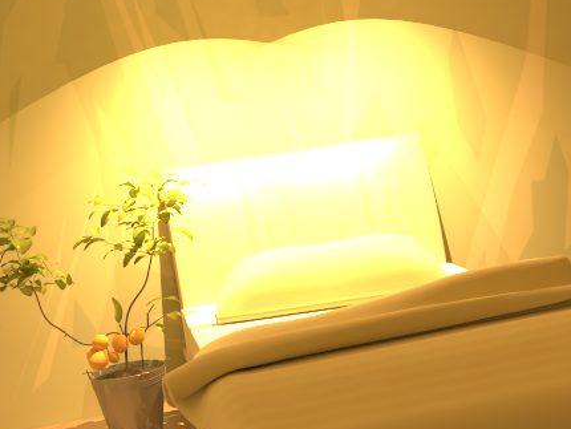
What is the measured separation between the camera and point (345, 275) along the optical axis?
3.93m

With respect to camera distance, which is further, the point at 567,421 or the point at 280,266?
the point at 280,266

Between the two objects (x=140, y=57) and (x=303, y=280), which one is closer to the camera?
(x=303, y=280)

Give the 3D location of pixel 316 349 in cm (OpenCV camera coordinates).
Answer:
(8, 35, 304)

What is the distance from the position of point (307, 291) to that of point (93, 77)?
1230 mm

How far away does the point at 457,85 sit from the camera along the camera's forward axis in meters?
4.69

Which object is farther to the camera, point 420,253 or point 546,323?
point 420,253

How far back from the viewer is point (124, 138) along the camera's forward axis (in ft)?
14.8

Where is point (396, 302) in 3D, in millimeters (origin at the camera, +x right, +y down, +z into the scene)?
(324, 255, 3420)

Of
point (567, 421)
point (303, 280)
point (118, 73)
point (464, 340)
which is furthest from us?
point (118, 73)

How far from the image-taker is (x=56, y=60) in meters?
4.44

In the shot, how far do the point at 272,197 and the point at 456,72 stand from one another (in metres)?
0.92

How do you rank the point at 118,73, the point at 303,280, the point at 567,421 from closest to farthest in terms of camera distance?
the point at 567,421, the point at 303,280, the point at 118,73

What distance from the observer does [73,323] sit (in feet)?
14.8

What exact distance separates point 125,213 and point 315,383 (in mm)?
1505

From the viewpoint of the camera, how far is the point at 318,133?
462 centimetres

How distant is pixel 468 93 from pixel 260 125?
85 centimetres

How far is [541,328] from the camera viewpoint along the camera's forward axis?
2.97 metres

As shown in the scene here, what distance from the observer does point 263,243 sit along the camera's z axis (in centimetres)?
443

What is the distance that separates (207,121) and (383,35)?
2.53 feet

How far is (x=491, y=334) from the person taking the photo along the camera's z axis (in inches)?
118

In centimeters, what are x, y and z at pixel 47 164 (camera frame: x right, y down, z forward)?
(-89, -19, 446)

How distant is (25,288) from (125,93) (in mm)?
875
